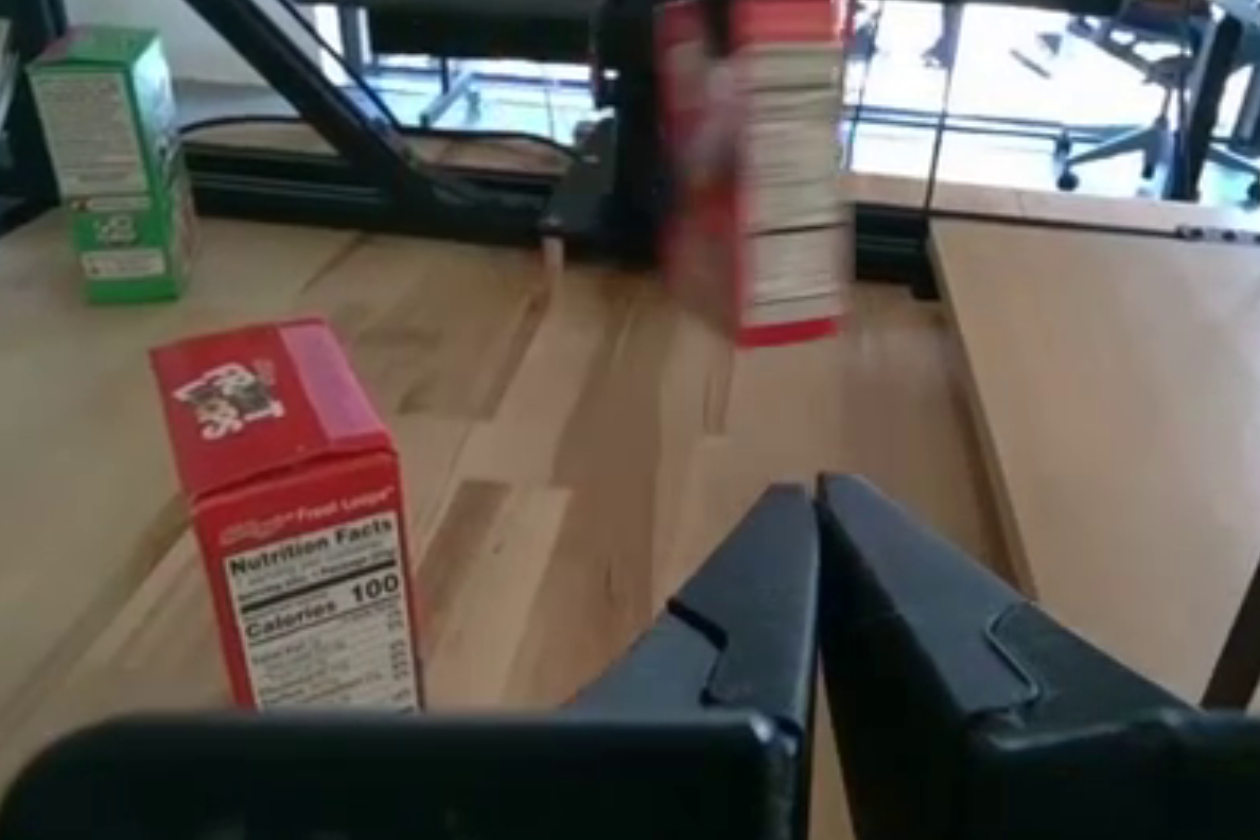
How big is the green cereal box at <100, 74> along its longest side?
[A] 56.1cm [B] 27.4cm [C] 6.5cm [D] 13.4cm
D
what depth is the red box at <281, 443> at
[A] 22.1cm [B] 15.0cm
A
